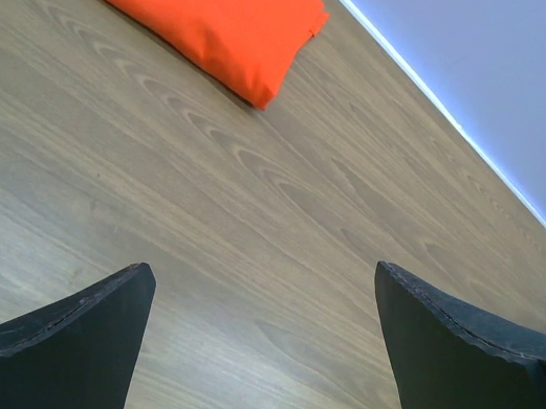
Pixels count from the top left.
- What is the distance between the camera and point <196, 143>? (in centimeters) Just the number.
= 40.5
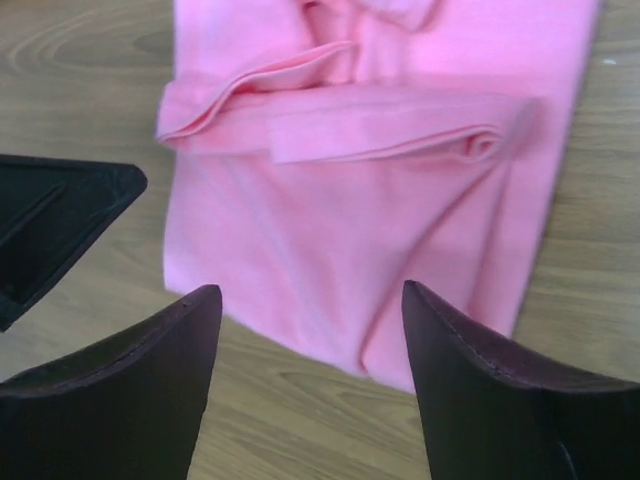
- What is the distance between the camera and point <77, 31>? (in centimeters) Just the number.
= 30.9
